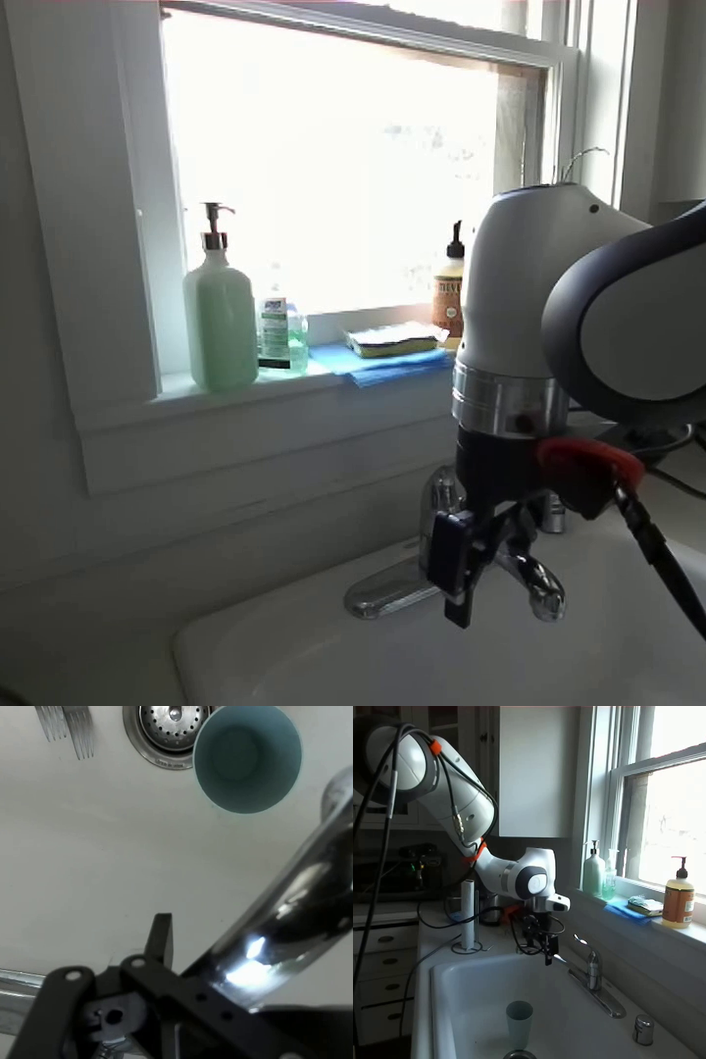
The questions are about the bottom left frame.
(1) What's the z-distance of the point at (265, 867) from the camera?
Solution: Roughly 47cm.
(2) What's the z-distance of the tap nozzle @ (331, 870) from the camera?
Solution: Roughly 13cm.
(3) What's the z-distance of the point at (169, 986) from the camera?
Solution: Roughly 10cm.
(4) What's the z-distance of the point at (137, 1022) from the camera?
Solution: Roughly 12cm.
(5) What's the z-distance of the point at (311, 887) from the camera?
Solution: Roughly 13cm.
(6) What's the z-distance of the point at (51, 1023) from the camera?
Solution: Roughly 9cm.
